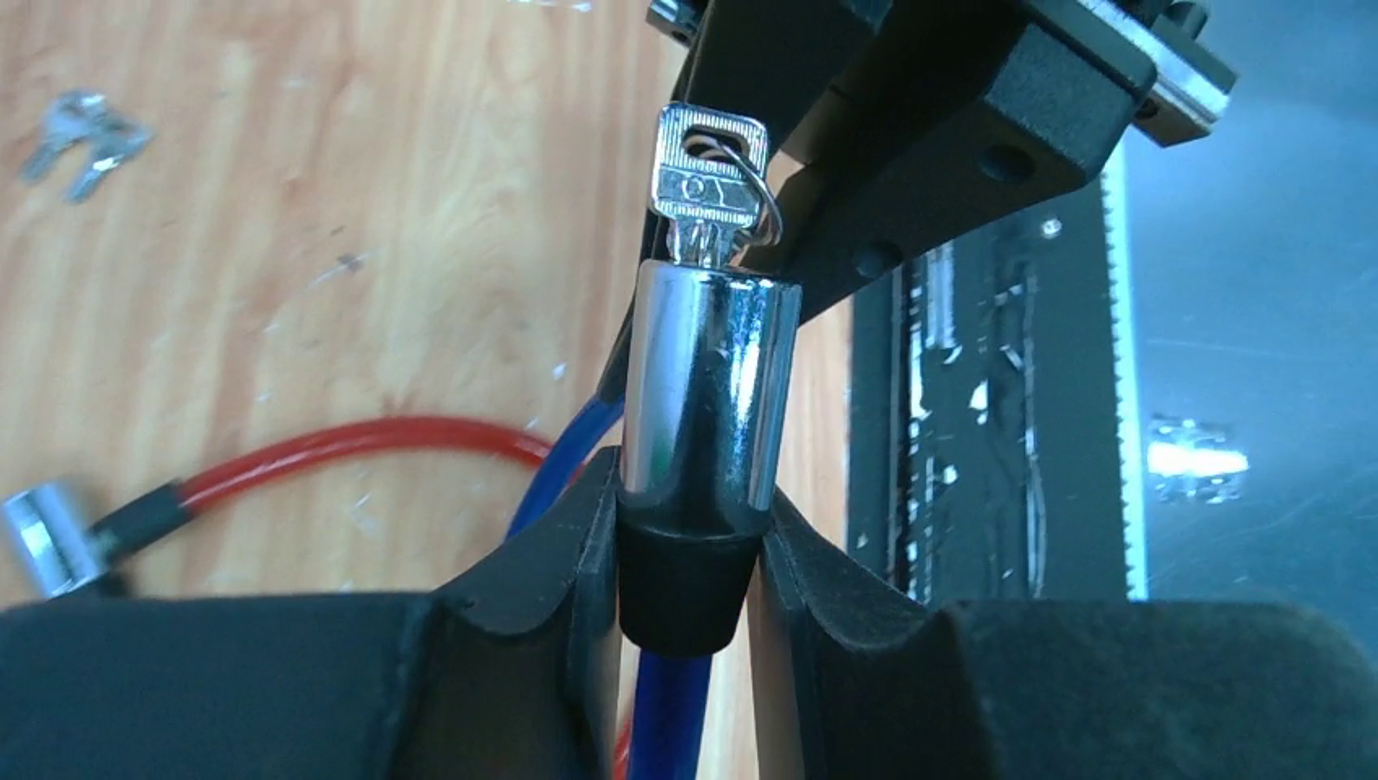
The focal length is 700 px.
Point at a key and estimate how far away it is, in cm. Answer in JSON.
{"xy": [706, 195], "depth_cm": 10.5}
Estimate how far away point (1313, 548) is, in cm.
37.3
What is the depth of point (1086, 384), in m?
0.363
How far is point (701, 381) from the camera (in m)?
0.103
